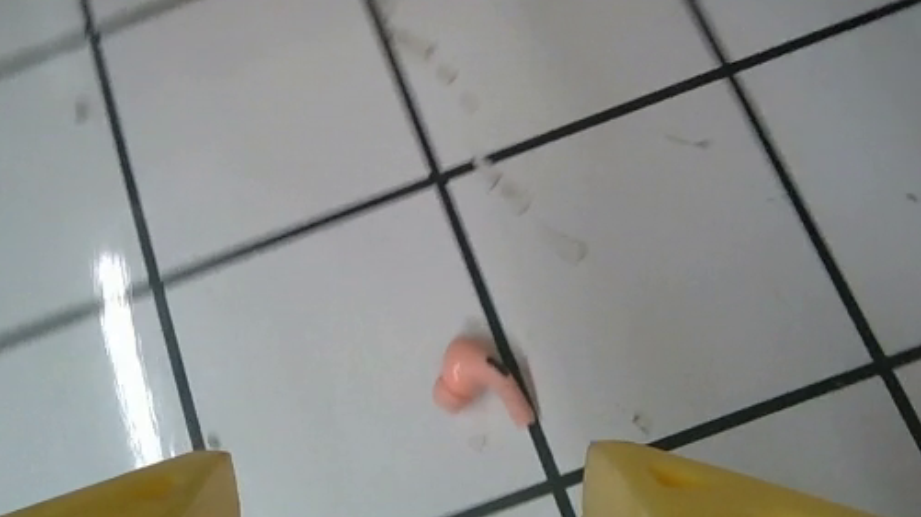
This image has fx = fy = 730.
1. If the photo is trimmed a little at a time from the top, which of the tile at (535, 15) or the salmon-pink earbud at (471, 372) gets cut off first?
the tile
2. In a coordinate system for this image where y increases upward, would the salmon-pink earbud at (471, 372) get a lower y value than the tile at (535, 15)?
yes
